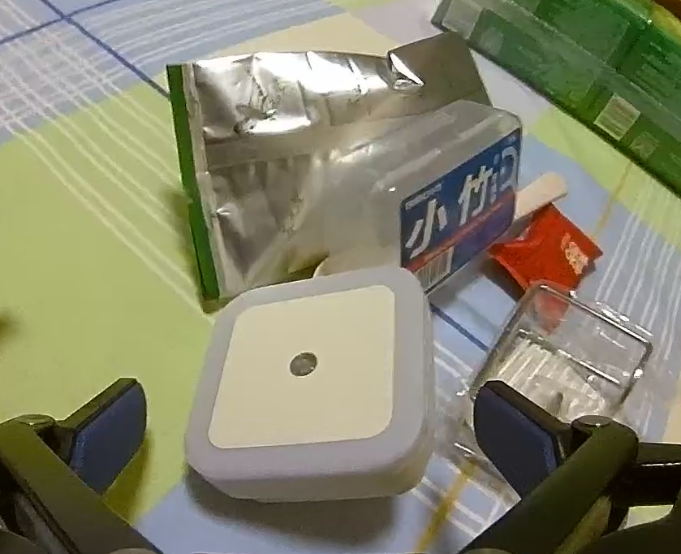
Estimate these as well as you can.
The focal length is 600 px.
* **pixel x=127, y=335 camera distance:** 189 millimeters
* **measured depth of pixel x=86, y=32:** 283 millimeters
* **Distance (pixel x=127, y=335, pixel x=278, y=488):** 77 millimeters
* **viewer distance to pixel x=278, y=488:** 145 millimeters
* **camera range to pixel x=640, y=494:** 86 millimeters
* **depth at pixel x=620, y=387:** 204 millimeters
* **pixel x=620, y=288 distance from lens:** 297 millimeters
